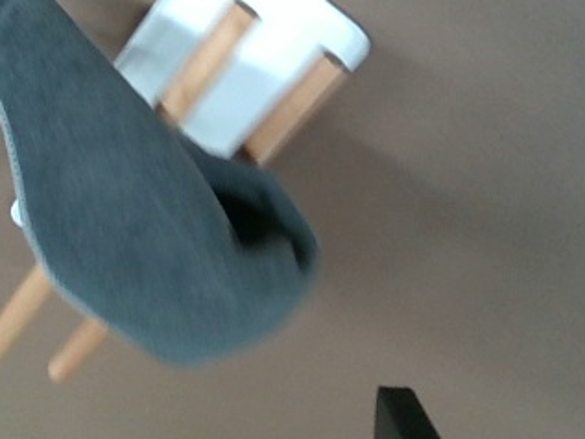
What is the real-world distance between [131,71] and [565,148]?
25.1 centimetres

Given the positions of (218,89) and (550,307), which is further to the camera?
(550,307)

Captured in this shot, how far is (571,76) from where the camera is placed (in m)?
0.40

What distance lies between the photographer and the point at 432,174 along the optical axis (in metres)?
0.43

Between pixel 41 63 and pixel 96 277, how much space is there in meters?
0.07

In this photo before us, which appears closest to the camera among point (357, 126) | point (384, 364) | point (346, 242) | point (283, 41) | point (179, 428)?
point (283, 41)

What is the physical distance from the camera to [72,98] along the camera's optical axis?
225mm

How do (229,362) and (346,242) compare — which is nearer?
(346,242)

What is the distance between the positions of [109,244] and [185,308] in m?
0.04

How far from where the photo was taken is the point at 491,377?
50.3 cm

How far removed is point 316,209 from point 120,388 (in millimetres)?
211

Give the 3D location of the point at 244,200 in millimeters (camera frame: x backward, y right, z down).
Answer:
(-297, -20, -8)

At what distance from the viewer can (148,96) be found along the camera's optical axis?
41.2 cm

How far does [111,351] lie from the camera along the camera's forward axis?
0.52 metres

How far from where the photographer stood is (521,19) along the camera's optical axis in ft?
1.26

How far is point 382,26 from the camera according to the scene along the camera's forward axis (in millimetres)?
390

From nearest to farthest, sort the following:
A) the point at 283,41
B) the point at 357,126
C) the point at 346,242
the point at 283,41, the point at 357,126, the point at 346,242

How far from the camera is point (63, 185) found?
8.64 inches

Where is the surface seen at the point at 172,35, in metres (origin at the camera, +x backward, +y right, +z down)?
(-0.394, -0.068, -0.104)

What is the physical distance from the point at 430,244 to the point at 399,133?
0.08 meters

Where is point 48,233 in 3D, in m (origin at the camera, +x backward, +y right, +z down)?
(-0.215, -0.075, 0.004)

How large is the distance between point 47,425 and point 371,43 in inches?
15.24

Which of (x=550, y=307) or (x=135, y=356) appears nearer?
(x=550, y=307)
